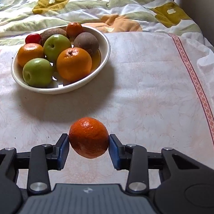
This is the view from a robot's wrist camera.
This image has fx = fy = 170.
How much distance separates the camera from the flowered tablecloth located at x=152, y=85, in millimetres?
296 millimetres
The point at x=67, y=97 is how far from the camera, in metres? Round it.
0.29 metres
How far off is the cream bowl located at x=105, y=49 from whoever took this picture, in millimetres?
314 millimetres
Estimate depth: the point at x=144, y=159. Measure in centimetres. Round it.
8 centimetres
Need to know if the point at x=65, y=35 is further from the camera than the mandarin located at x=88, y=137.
Yes
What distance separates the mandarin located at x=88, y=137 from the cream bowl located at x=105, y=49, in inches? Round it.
9 inches
